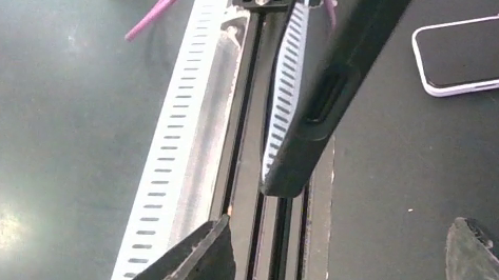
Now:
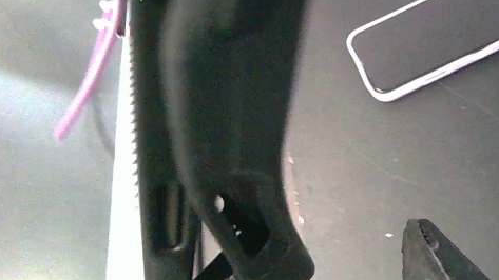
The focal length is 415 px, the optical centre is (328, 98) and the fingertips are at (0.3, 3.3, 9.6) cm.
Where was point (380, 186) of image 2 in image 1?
[411, 167]
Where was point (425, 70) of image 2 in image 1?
[477, 78]
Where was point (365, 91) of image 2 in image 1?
[419, 81]
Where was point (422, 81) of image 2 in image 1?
[472, 87]
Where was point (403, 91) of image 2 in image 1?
[453, 91]
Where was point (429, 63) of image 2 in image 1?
[482, 74]
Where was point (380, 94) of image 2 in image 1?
[431, 87]
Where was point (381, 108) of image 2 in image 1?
[429, 101]
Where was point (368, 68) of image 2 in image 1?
[426, 63]
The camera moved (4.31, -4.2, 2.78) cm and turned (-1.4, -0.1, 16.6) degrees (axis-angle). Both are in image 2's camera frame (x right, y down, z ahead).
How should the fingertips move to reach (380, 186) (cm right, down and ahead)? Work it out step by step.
Same point in image 1: (411, 167)
Lens distortion: small
With the camera's turn undone = (411, 167) rotated by (1.4, 0.1, -16.6) degrees = (426, 130)
Parallax in y = 130 − 186 = -56 px
Pixels from centre = 130 − 98 = 32 px
Depth = (focal length × move down − pixels from centre × move ahead) / parallax = (415 × (-4.2) − 32 × 2.78) / (-56) = (-1743 − 88.96) / (-56) = -1831.96 / (-56) = 32.7 cm
Right of the camera = (x − centre x) × depth / focal length = (380 − 328) × 32.7 / 415 = 4.1 cm
Down from the camera = (y − centre y) × depth / focal length = (186 − 98) × 32.7 / 415 = 6.9 cm
Offset = (right, down, depth) − fingertips = (4.1, 6.9, 32.7) − (0.3, 3.3, 9.6) = (3.8, 3.6, 23.1) cm
Is that point where the fingertips would close? no
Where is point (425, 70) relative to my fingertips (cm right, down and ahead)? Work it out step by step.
Same point in image 1: (477, 78)
Lens distortion: small
With the camera's turn undone = (477, 78) rotated by (1.4, 0.1, -16.6) degrees = (465, 26)
Parallax in y = 26 − 70 = -44 px
Pixels from centre = 26 − 98 = -72 px
Depth = (focal length × move down − pixels from centre × move ahead) / parallax = (415 × (-4.2) − (-72) × 2.78) / (-44) = (-1743 − (-200.16)) / (-44) = -1542.84 / (-44) = 35.1 cm
Right of the camera = (x − centre x) × depth / focal length = (425 − 328) × 35.1 / 415 = 8.2 cm
Down from the camera = (y − centre y) × depth / focal length = (70 − 98) × 35.1 / 415 = -2.4 cm
Offset = (right, down, depth) − fingertips = (8.2, -2.4, 35.1) − (0.3, 3.3, 9.6) = (7.9, -5.7, 25.5) cm
Is that point where the fingertips would close? no
